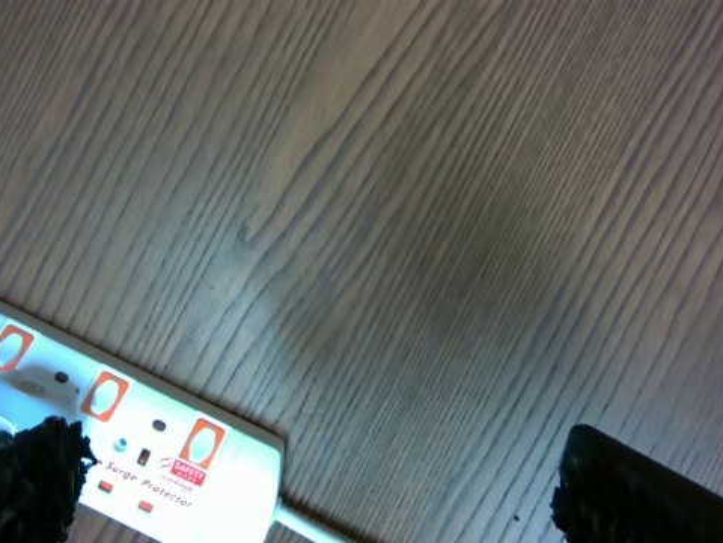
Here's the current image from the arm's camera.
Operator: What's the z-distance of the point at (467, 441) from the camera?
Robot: about 0.268 m
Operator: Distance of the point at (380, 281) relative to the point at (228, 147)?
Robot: about 0.109 m
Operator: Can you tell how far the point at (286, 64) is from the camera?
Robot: about 0.260 m
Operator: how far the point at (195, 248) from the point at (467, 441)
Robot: about 0.180 m
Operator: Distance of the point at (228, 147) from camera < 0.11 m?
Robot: no
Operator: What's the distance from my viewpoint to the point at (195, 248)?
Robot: about 0.258 m
